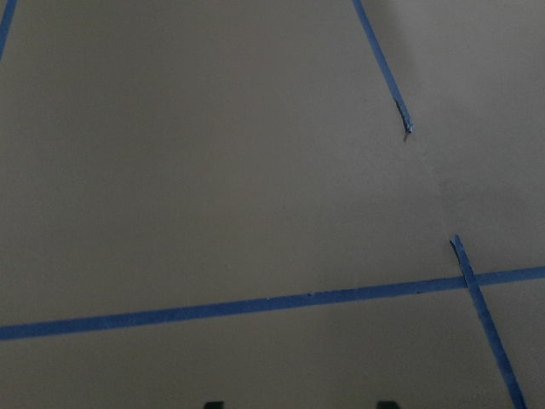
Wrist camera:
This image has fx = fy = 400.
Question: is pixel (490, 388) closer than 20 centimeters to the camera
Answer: no

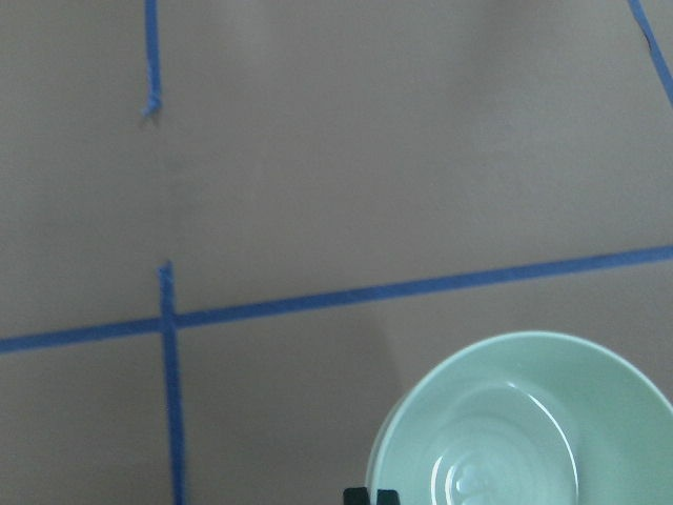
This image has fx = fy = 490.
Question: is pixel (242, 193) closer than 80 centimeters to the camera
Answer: yes

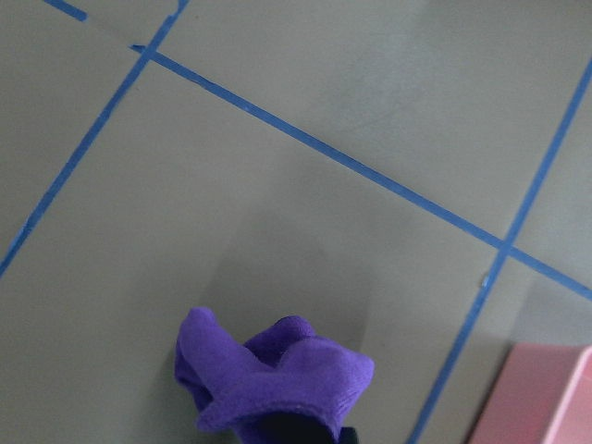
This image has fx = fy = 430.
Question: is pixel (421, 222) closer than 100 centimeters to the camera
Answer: yes

